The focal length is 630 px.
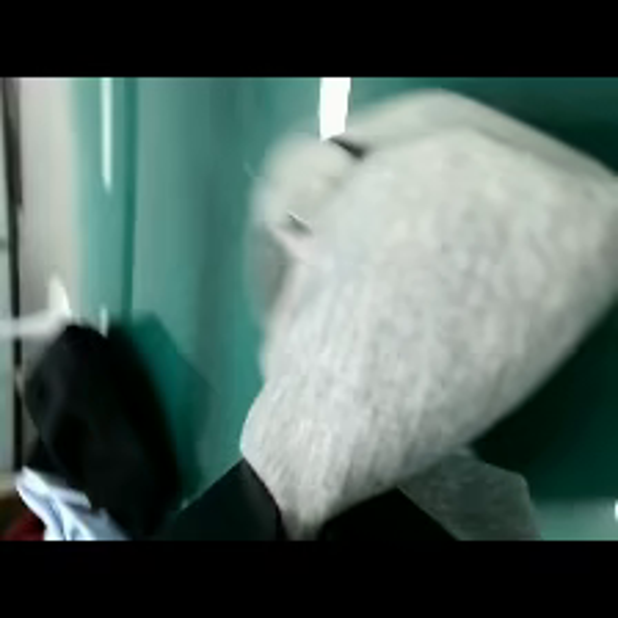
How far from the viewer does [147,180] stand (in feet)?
1.899

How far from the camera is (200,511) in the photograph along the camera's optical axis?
0.390ft

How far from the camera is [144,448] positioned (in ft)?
2.207

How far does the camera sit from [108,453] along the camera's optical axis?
69.8cm

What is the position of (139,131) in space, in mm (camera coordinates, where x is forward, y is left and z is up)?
(575, 117, 193)

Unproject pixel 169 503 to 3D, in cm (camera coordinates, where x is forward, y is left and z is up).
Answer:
(68.5, 10.7, -17.4)

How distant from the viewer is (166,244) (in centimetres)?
56.7

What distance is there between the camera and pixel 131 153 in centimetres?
59.7

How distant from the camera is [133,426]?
2.233 feet

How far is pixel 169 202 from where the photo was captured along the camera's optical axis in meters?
0.548

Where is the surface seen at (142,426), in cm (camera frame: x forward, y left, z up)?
(68.5, 13.7, -9.0)

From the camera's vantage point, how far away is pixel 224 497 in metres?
0.123
